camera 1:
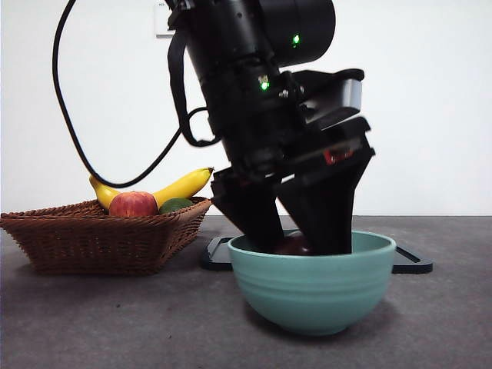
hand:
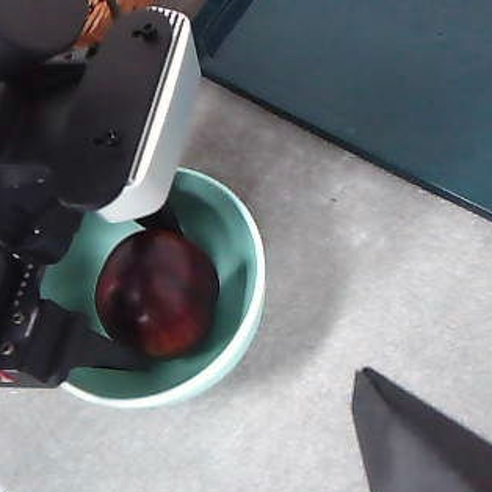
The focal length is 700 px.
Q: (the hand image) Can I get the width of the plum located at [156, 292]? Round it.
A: It measures about 0.06 meters.
